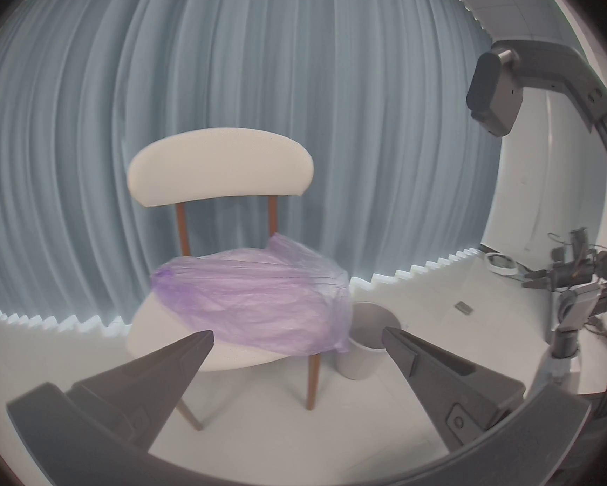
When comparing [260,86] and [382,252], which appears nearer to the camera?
[260,86]

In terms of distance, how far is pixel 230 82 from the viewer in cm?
46.6

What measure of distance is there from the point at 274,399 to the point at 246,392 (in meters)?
0.10

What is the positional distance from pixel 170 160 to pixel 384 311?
2.694 ft

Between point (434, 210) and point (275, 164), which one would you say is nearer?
point (275, 164)

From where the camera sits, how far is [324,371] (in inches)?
24.61

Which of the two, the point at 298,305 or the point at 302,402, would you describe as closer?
the point at 298,305

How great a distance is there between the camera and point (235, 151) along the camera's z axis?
1.305ft

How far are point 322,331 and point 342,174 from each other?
28.61 inches

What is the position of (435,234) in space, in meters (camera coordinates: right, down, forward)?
(1.042, -0.068, 1.257)

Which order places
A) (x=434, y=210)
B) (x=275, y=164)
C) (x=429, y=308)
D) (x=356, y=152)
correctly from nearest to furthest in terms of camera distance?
(x=275, y=164), (x=356, y=152), (x=429, y=308), (x=434, y=210)

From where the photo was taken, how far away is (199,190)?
1.326ft

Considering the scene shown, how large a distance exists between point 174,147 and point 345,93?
2.267 feet

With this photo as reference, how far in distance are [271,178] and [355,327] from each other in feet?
2.15

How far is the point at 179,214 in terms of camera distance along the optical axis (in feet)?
1.62

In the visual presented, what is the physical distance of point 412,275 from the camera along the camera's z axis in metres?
1.30

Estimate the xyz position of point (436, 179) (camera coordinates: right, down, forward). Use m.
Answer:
(0.892, -0.421, 1.019)

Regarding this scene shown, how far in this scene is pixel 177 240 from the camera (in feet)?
2.05

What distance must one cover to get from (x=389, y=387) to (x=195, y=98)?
4.194 feet

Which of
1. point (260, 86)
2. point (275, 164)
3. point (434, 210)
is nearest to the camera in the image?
point (275, 164)

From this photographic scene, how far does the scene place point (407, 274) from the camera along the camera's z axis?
1.31 meters

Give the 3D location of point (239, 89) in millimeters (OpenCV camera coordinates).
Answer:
(-207, -516, 475)

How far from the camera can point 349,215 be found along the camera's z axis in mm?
905
